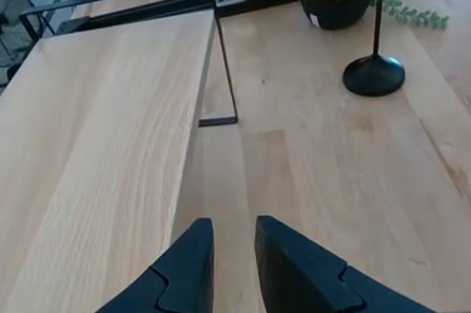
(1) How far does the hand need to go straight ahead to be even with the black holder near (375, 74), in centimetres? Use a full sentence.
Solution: Ignoring sideways offset, the black holder near (375, 74) is ahead of the fingertips along the gripper's axis by 37.0 cm.
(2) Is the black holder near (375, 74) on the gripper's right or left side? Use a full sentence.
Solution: Aligning the TCP with the black holder near (375, 74) requires a shift to the right.
